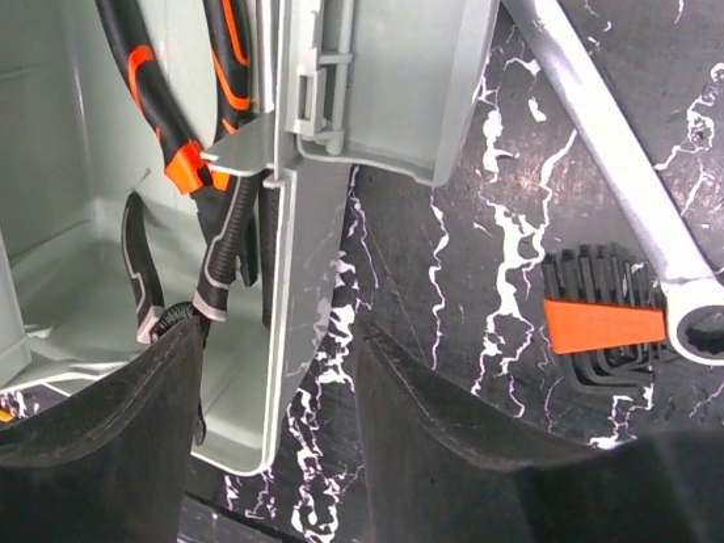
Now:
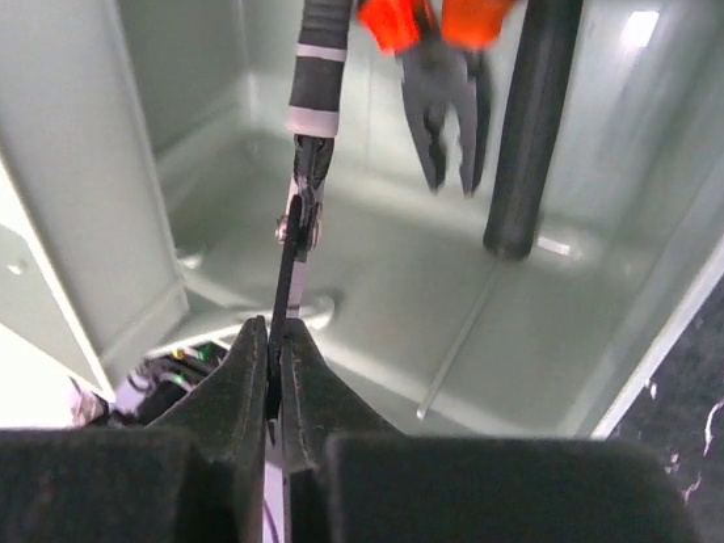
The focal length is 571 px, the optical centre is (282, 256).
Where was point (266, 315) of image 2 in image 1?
[91, 367]
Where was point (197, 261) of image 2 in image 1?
[46, 334]
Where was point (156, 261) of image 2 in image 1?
[7, 322]
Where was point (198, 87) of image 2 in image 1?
[55, 208]
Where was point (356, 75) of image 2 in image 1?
[168, 203]
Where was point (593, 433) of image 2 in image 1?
[275, 420]
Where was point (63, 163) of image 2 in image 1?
out of view
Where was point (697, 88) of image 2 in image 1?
[350, 218]
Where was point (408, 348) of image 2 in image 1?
hidden
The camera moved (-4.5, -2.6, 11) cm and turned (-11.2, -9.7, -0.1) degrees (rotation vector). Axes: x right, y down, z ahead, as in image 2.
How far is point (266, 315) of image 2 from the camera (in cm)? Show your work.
In image 1: (91, 367)
Lens distortion: small
With the camera's turn undone = (91, 367) rotated by (11.2, 9.7, 0.1) degrees = (196, 251)
Shift in x = 196 - 266 = -70 px
Pixels from centre = 196 - 282 = -86 px
Depth = (focal length * move right - pixels from centre * move ahead) / shift = (571 * (-4.5) - (-86) * 11) / (-70) = (-2569.5 - (-946)) / (-70) = -1623.5 / (-70) = 23.2 cm
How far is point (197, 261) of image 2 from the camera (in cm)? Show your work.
In image 1: (46, 334)
Lens distortion: small
With the camera's turn undone = (46, 334) rotated by (11.2, 9.7, 0.1) degrees = (154, 220)
Shift in x = 154 - 197 = -43 px
Pixels from centre = 154 - 282 = -128 px
Depth = (focal length * move right - pixels from centre * move ahead) / shift = (571 * (-4.5) - (-128) * 11) / (-43) = (-2569.5 - (-1408)) / (-43) = -1161.5 / (-43) = 27.0 cm
